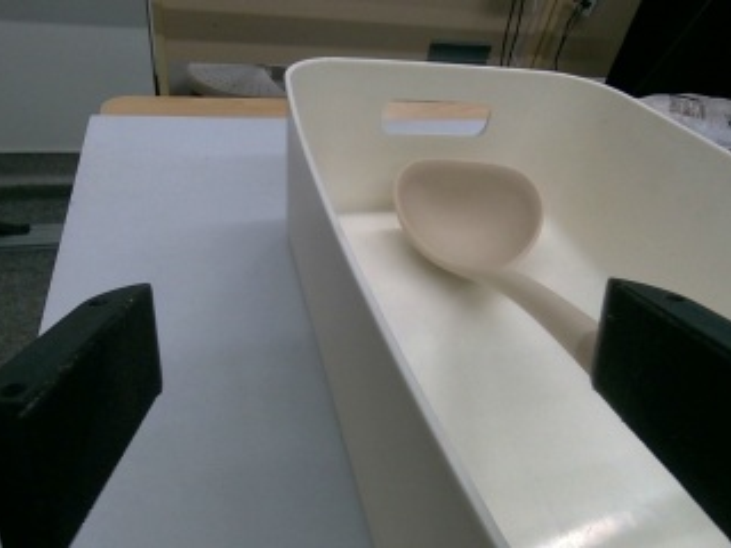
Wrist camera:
Question: delta depth the spoon located at (469, 211) vs the surface at (156, 466)? No need to be exact.
Answer: roughly 12cm

Question: Which is closer to where the photo was taken from, the surface at (17, 393) or the surface at (241, 466)?
Answer: the surface at (17, 393)

Question: Judging by depth only, is the surface at (346, 434) nearer to the viewer than the surface at (496, 74)?
Answer: yes

Question: How far off is the surface at (579, 519) from whoever took this picture? No need to be exact.
Answer: roughly 19cm

Question: Could you estimate how far the surface at (261, 366) is from the camera? No need to be exact.
Answer: roughly 22cm

